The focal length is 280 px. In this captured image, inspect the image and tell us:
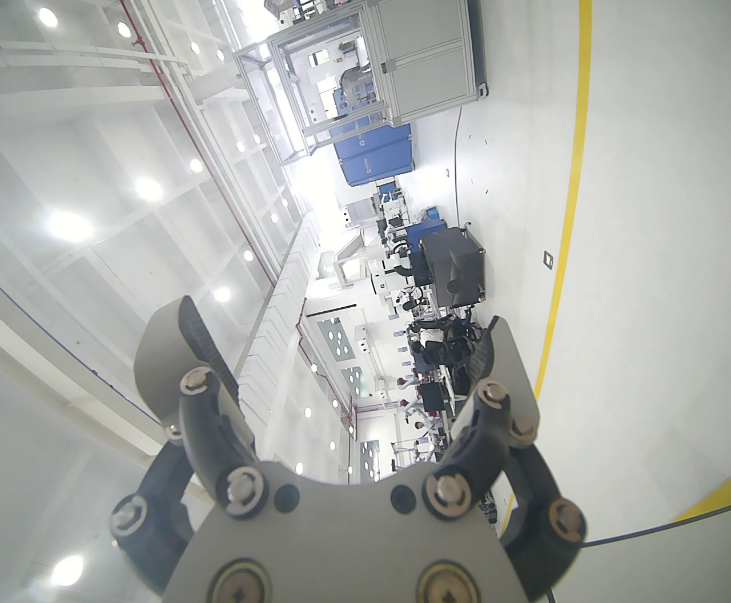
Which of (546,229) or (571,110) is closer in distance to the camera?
(571,110)

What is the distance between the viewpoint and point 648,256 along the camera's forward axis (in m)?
0.94

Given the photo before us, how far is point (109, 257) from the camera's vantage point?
10.577ft

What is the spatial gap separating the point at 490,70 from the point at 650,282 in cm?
169.4

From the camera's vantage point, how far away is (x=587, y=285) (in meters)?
1.37

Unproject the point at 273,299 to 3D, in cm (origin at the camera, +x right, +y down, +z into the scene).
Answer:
(-169.1, -10.8, 603.1)

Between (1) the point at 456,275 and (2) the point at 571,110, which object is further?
(1) the point at 456,275

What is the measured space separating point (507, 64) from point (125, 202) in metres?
4.57

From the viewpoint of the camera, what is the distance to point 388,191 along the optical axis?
726.4cm

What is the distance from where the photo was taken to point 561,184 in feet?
4.62

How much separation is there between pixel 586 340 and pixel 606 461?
2.315ft

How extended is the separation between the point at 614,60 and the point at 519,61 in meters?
0.75

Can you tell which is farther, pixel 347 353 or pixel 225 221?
pixel 347 353

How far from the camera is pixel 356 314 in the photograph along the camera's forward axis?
281.04 inches

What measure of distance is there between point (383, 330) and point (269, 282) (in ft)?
10.15

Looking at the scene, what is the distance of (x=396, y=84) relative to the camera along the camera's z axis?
186.2 cm

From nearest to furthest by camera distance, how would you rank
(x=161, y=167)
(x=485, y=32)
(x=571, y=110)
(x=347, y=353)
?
1. (x=571, y=110)
2. (x=485, y=32)
3. (x=161, y=167)
4. (x=347, y=353)

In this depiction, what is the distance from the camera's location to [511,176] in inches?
75.96

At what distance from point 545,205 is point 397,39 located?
4.776ft

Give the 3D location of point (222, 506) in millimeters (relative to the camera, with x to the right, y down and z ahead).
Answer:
(-31, 49, 64)

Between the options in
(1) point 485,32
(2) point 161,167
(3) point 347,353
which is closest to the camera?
(1) point 485,32

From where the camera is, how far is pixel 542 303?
6.304ft

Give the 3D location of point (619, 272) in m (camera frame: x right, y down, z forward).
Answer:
(1.159, -0.136, 1.109)
